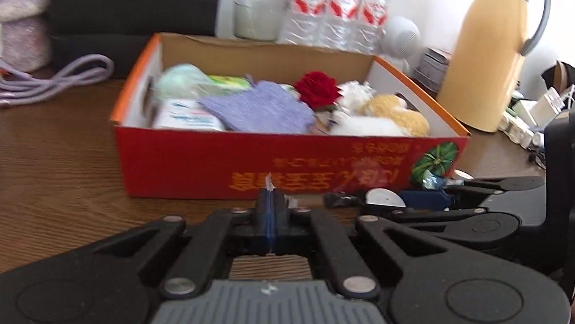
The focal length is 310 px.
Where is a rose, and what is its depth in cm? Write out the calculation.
Location: (318, 90)
Opposite edges: (309, 72), (326, 107)
Size in pixels = sqrt((326 - 309)^2 + (107 - 72)^2) = 39 px
Physical size: about 5.3 cm
Depth = focal length * physical size / size in pixels = 310 * 5.3 / 39 = 42.1 cm
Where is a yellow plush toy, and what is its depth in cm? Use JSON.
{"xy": [391, 107], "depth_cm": 33.2}
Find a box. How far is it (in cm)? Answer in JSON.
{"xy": [181, 164], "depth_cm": 21.7}
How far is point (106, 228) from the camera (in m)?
0.197
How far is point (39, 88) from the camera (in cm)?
32.3
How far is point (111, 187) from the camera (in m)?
0.233
